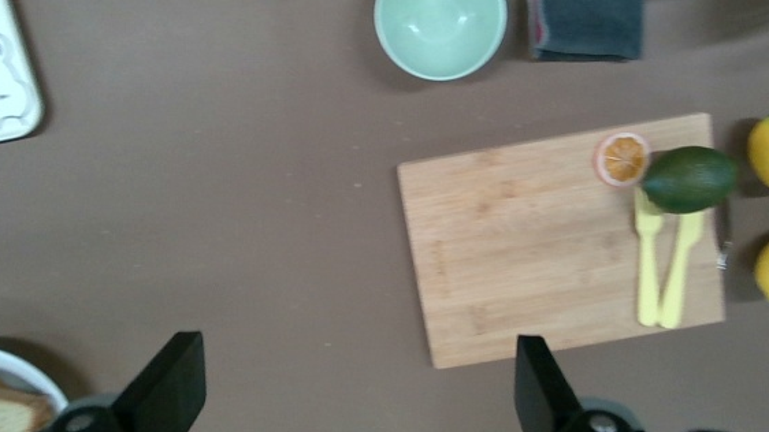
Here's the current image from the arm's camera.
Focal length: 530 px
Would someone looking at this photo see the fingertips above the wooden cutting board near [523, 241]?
no
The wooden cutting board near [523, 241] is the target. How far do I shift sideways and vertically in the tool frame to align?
5.8 inches to the right and 3.1 inches down
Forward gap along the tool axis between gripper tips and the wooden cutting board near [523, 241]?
15.5 inches
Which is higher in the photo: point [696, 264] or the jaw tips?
point [696, 264]
